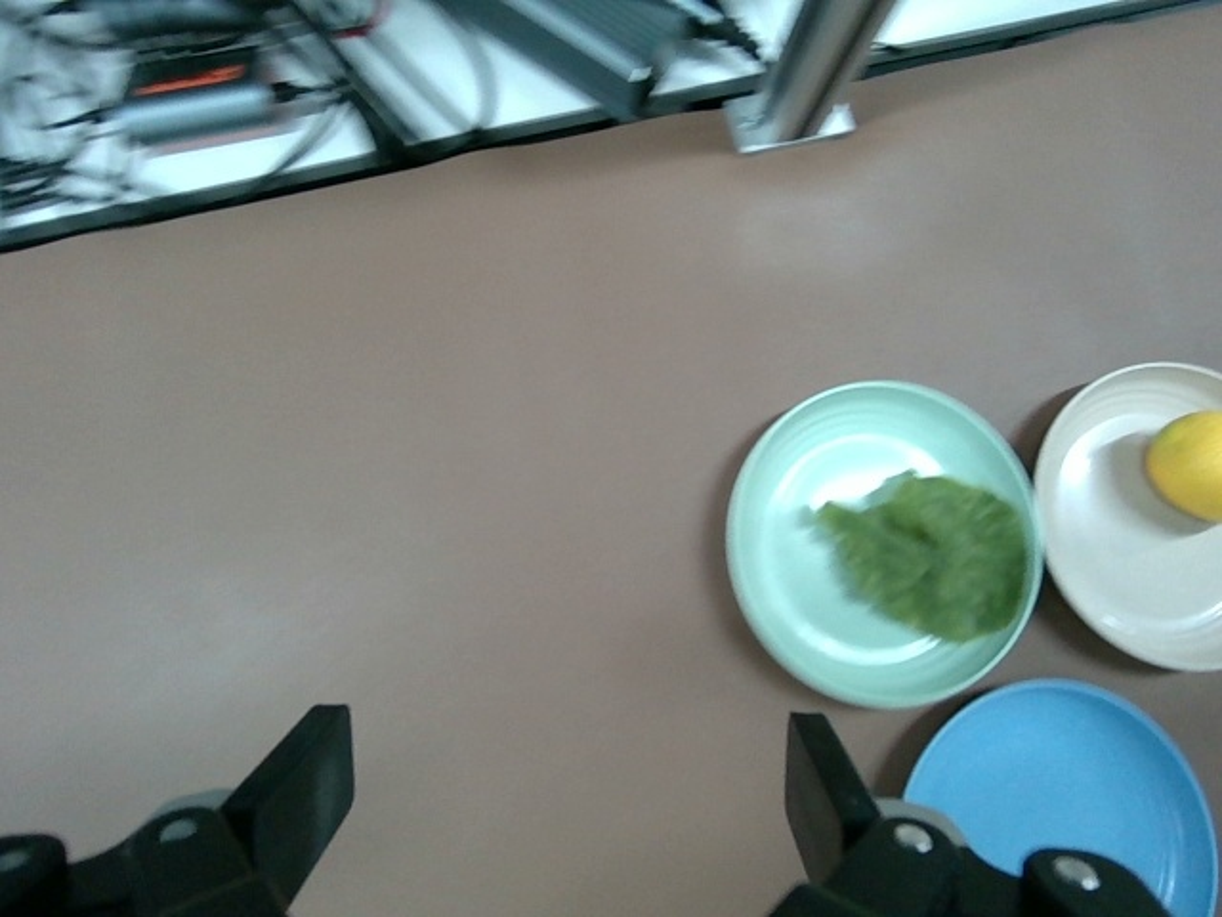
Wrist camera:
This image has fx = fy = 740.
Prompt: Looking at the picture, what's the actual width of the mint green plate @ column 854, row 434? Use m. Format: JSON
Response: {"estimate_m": 0.198}

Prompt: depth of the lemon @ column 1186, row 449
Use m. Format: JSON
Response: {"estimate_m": 0.450}

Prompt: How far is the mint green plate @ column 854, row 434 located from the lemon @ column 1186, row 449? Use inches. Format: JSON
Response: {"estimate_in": 7.8}

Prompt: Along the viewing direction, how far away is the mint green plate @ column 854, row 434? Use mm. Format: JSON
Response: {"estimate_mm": 479}

